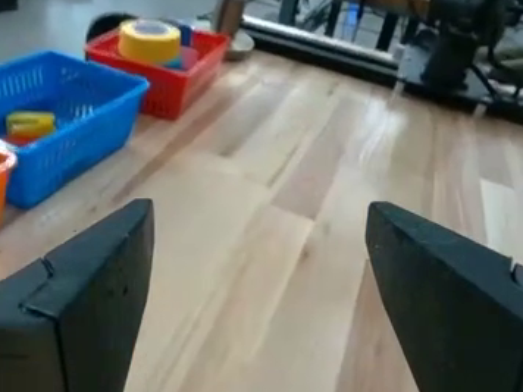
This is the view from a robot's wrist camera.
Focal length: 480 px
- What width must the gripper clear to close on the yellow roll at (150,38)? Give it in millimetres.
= 59
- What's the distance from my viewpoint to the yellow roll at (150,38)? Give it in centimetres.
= 46.1
